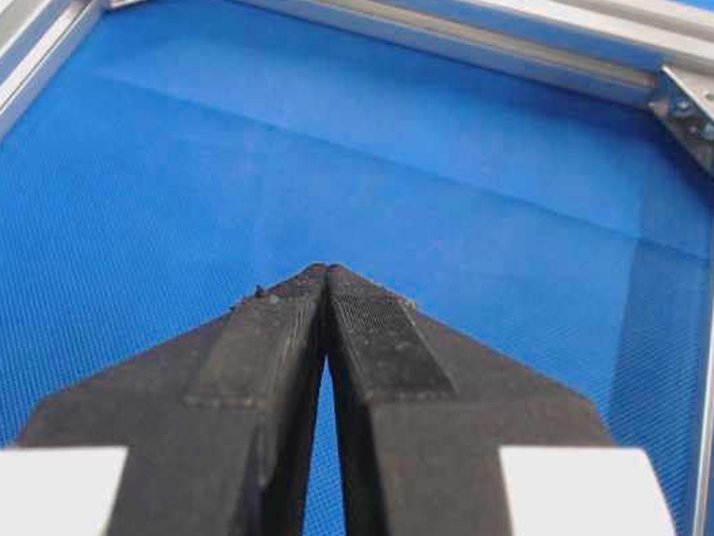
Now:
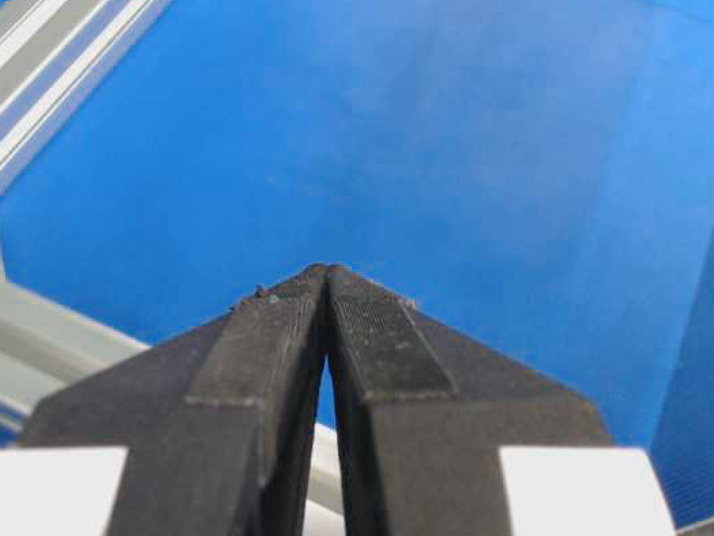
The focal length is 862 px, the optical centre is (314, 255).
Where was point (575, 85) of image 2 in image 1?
hidden
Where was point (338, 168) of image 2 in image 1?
hidden
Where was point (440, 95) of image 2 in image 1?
hidden
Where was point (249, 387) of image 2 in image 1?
on the gripper
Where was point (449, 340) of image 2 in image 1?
on the gripper
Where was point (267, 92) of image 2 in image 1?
[26, 379]
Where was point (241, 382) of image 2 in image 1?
on the gripper
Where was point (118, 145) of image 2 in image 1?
out of view
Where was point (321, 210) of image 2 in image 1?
out of view
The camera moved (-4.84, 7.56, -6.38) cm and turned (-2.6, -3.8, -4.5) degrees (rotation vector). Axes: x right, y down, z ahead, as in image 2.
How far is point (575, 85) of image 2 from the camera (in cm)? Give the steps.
Match in image 1: hidden, so can't triangulate
Depth ≈ 31.6 cm
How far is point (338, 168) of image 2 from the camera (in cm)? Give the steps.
Match in image 1: hidden, so can't triangulate
Depth ≈ 28.8 cm
